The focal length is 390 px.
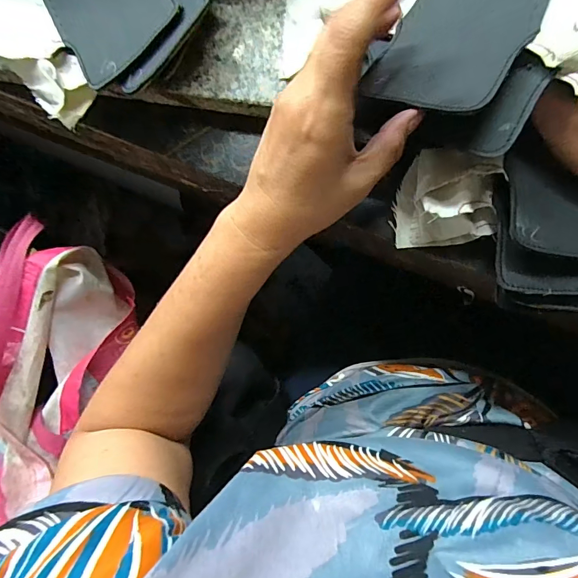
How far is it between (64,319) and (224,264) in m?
0.319

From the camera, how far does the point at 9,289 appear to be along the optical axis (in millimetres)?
440

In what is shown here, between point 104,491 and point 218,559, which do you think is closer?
point 218,559

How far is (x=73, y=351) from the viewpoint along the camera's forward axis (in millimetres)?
489

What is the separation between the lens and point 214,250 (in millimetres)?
257

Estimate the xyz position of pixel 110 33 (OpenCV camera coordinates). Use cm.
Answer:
(-12.2, -17.9, 28.9)

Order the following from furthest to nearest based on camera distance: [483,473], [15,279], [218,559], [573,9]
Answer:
[15,279]
[483,473]
[573,9]
[218,559]

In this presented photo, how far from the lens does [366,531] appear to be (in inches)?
8.01

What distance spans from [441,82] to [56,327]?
46.4 centimetres

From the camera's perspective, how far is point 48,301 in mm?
459

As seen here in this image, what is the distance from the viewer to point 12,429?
1.497 ft

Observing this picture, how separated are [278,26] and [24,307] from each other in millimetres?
388

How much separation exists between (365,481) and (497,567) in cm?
7.8

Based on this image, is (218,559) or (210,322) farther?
(210,322)

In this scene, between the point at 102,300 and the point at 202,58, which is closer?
the point at 202,58

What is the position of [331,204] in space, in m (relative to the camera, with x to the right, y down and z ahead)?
(0.026, -0.049, 0.230)

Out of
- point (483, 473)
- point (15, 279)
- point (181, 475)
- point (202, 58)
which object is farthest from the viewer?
point (15, 279)

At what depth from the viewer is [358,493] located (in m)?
0.222

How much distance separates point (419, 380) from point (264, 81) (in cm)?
27.9

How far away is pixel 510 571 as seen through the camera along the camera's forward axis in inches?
7.23

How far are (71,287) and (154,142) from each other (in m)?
0.233

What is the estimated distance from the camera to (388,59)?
252 millimetres

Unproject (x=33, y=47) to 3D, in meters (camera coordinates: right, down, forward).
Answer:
(-0.180, -0.172, 0.300)
